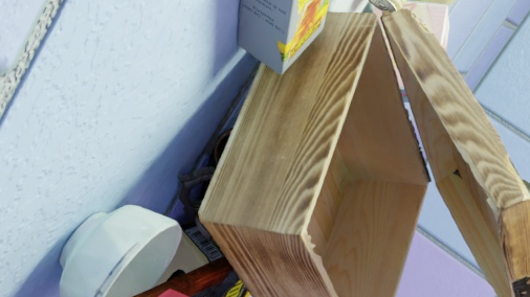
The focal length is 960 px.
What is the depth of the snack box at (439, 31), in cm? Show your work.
Opposite edges: (447, 5), (400, 91)
True size ≈ 10.6 cm
Apparent size = √((447 − 400)² + (91 − 5)²) = 98 px
Distance from the camera = focal length × true size / apparent size = 960 × 10.6 / 98 = 103.8 cm
